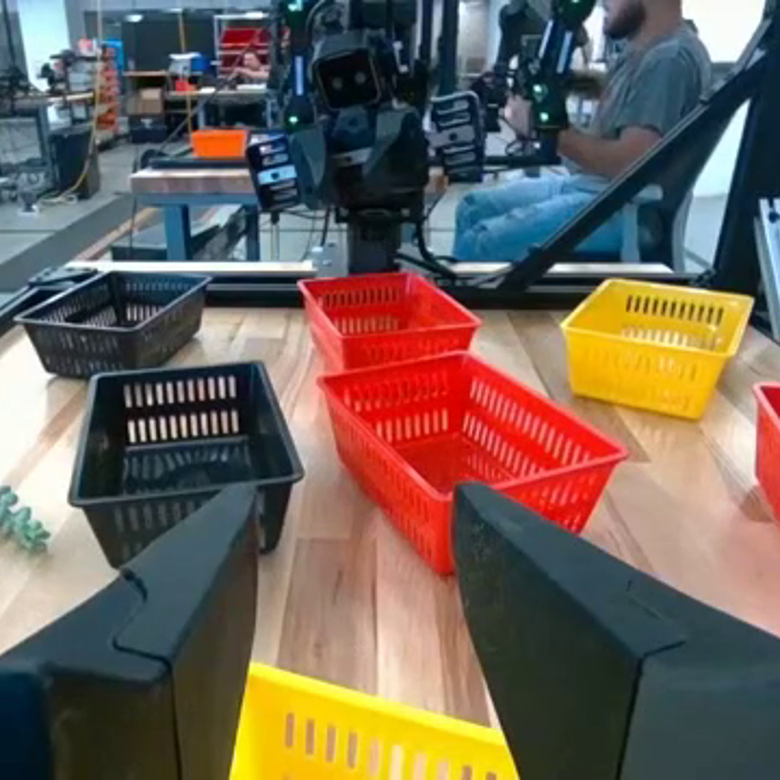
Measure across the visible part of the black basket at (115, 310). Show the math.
True span ≈ 15.7 cm
Edges: (29, 334), (202, 310)
Apparent span = sqrt((202 - 29)^2 + (334 - 310)^2) = 175 px
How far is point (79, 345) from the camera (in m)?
0.56
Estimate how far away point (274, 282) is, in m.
0.78
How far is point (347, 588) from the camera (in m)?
0.34
